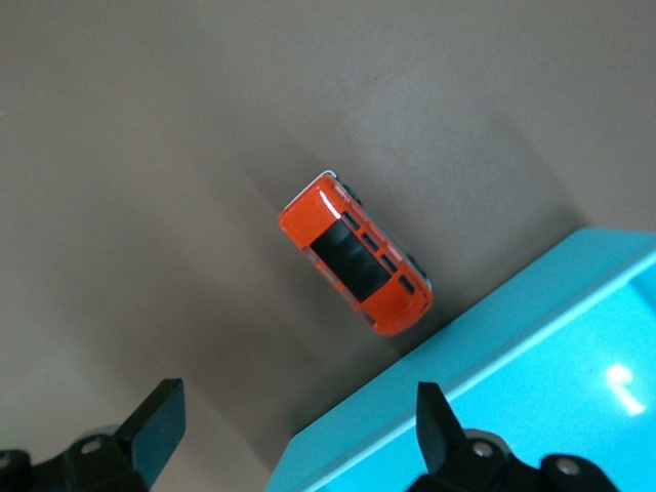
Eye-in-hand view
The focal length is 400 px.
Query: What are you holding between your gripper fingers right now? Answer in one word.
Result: Nothing
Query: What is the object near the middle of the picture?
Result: An orange toy van
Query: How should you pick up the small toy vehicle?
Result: Grip it gently across its narrow sides, then lift it straight up.
Query: So how far away from us is the spot at pixel (334, 283) in this picture? Roughly is fine. Tell me briefly.
Result: Somewhere near 262 mm.
Query: What depth does the camera see the bus at (354, 256) at? Roughly is fine. Answer in a sentence.
Result: I'd say 254 mm.
Query: From the camera's point of view, is the spot at pixel (238, 399) more than 720 mm away? Return a boolean.
Result: false
